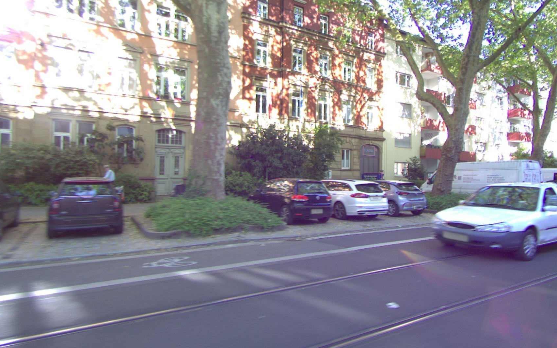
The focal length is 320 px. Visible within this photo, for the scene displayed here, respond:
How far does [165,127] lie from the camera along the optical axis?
1930 cm

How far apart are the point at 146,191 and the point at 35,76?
7.86m

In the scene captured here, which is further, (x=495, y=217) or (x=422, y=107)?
(x=422, y=107)

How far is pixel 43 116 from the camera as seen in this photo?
16.1m

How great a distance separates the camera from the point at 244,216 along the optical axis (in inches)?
354

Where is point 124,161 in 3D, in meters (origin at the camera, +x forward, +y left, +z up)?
(17.99, 8.66, 0.67)

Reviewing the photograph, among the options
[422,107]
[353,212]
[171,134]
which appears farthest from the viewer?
[422,107]

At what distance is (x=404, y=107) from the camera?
31.1 meters

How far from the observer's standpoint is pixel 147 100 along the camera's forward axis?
1860cm

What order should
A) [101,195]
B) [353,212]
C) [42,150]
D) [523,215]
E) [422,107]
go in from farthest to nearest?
[422,107], [42,150], [353,212], [101,195], [523,215]

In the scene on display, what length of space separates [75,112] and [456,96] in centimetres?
1880

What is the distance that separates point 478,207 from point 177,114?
16719mm

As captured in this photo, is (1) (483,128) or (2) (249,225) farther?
(1) (483,128)

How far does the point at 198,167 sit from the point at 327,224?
4.41m

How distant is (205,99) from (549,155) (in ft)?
157

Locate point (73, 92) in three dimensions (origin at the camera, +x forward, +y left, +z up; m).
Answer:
(16.77, 10.74, 4.11)

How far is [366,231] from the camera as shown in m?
9.30

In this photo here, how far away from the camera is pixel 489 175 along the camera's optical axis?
16.3 m

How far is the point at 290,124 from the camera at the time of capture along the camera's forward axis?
24.0 meters

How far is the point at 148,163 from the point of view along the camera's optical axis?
18.7 metres

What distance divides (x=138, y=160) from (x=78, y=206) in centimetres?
1126

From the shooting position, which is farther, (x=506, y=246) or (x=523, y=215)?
(x=506, y=246)

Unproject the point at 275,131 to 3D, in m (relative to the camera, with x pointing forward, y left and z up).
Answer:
(19.35, 0.17, 2.49)
